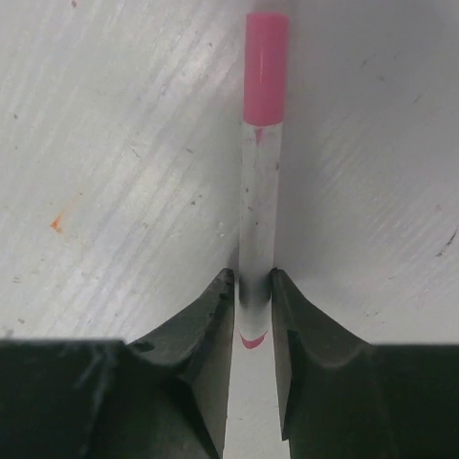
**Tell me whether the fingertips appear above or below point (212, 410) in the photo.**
above

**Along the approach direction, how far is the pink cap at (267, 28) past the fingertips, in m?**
~0.028 m

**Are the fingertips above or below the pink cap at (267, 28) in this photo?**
below

